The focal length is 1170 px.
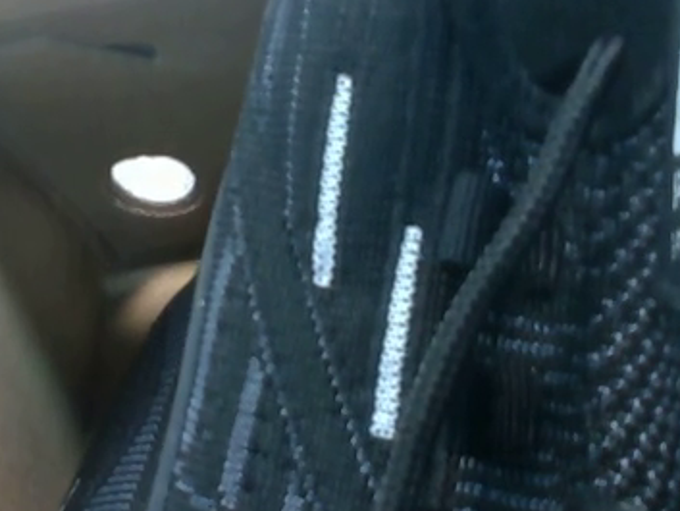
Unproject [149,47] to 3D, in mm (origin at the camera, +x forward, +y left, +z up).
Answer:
(278, 45, 49)

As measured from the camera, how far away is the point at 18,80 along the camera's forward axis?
29.0 cm

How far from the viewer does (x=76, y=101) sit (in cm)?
29.6

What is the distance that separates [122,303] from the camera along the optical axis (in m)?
0.35

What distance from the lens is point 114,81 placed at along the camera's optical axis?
0.29 metres

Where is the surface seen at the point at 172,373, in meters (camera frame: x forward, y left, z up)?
(0.280, 0.041, -0.028)

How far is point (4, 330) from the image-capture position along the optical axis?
11.78 inches

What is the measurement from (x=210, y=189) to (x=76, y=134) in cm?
4.1

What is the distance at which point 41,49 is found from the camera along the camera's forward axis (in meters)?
0.28

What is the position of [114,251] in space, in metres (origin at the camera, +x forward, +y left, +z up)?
(0.354, 0.069, 0.001)

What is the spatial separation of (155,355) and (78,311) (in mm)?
52

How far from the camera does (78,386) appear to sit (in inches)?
12.82

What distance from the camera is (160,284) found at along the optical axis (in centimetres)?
35.0

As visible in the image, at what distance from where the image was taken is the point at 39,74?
11.33 inches
